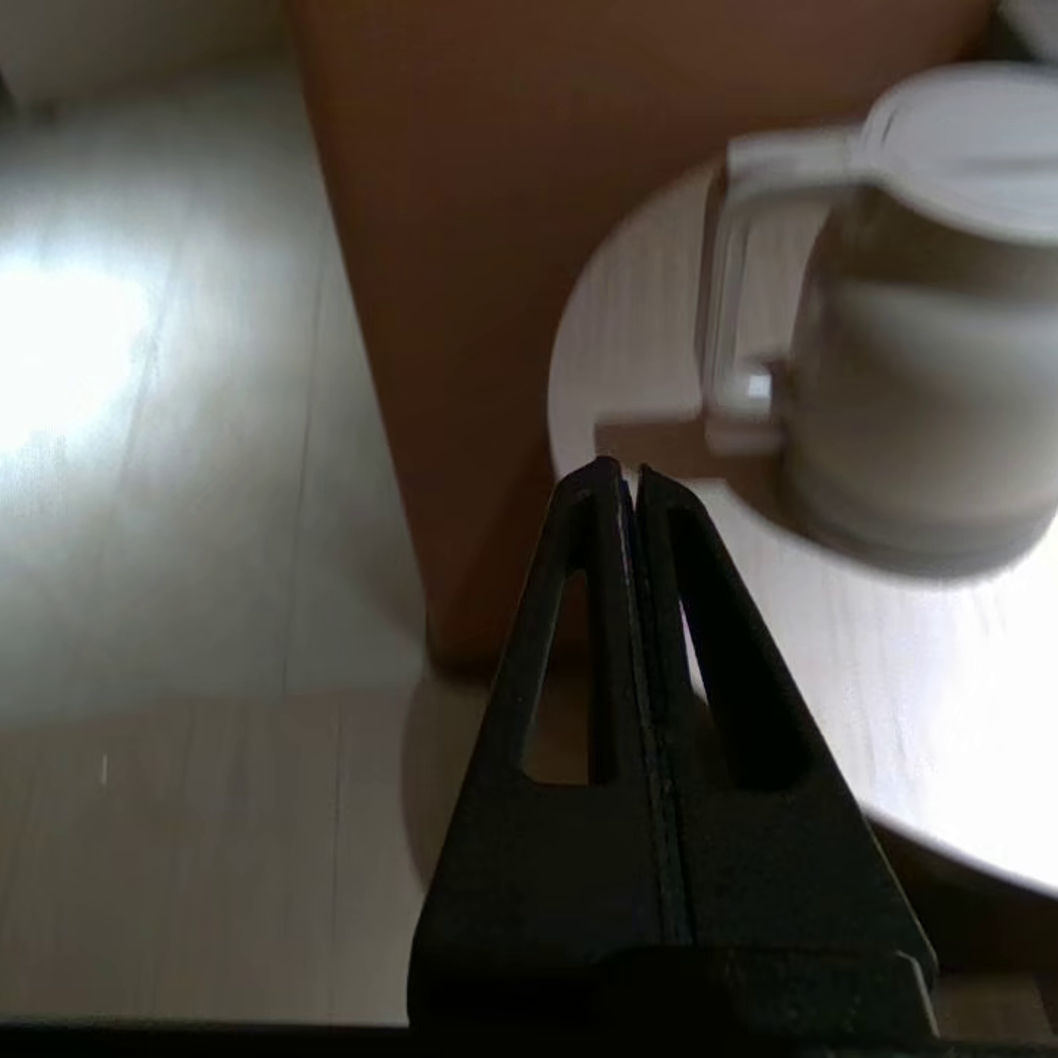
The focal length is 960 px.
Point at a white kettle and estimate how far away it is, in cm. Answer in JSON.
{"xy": [1011, 178], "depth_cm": 34.6}
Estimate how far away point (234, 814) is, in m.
1.133
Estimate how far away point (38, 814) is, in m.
1.145
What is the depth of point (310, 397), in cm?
154.2
